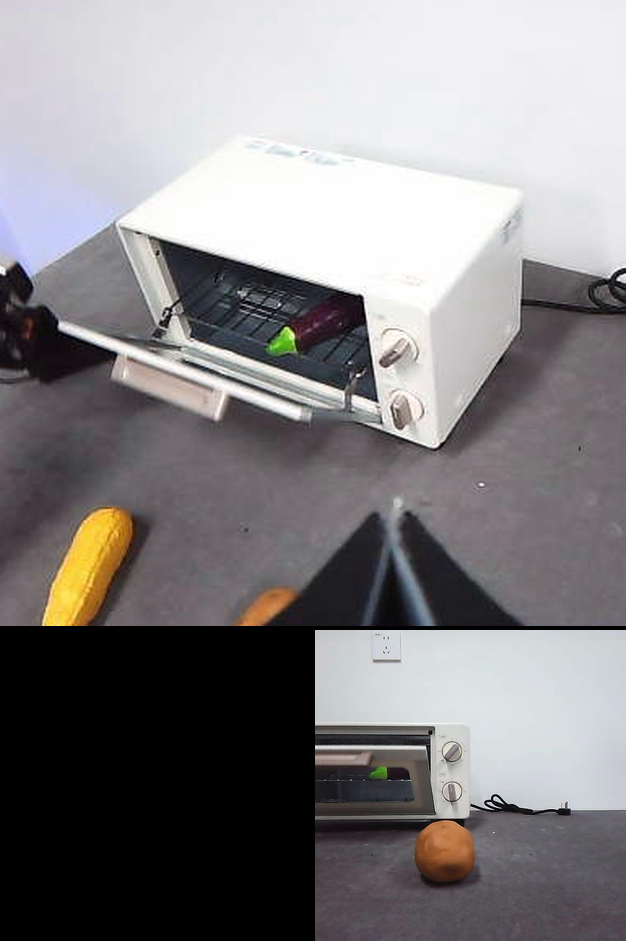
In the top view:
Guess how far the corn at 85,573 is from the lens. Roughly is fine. 64 centimeters
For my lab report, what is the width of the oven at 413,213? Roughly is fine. 43 centimeters
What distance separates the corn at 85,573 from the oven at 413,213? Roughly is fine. 44 centimeters
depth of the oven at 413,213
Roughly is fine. 70 centimeters
